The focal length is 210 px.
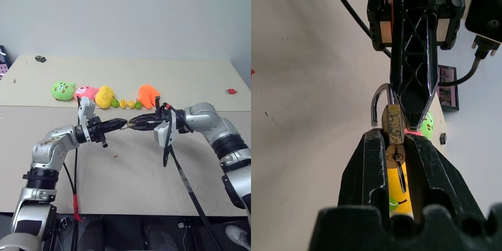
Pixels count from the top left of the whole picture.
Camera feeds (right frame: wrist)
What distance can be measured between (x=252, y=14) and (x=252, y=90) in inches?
2.54

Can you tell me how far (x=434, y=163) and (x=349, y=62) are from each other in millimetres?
242

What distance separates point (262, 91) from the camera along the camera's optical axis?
0.557ft

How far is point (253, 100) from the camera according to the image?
0.163 meters

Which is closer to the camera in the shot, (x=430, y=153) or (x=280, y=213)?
(x=430, y=153)

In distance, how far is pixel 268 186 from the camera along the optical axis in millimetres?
168

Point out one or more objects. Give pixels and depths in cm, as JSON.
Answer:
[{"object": "brass padlock", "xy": [394, 136], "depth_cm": 9.8}]

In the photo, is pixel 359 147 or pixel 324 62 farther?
pixel 324 62

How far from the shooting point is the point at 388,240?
0.170 ft

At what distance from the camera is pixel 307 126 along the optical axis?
0.686 ft

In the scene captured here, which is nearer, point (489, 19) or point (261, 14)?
point (489, 19)

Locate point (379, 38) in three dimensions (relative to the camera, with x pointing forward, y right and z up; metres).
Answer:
(0.154, 0.002, 0.066)

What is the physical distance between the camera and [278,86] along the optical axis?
18.3 centimetres

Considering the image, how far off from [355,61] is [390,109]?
20.5 cm

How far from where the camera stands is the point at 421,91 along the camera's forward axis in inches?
4.43

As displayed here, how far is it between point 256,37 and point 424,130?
32.7 centimetres

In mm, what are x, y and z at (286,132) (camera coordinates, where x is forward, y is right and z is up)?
(187, -82, -6)

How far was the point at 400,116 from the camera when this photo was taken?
4.33 inches
